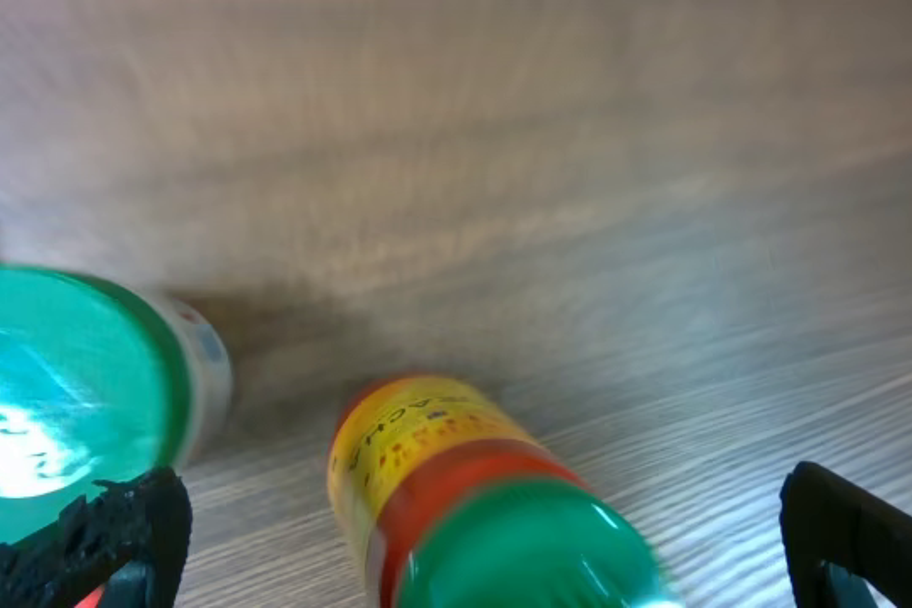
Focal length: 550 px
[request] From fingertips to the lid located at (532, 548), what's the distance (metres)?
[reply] approx 0.012 m
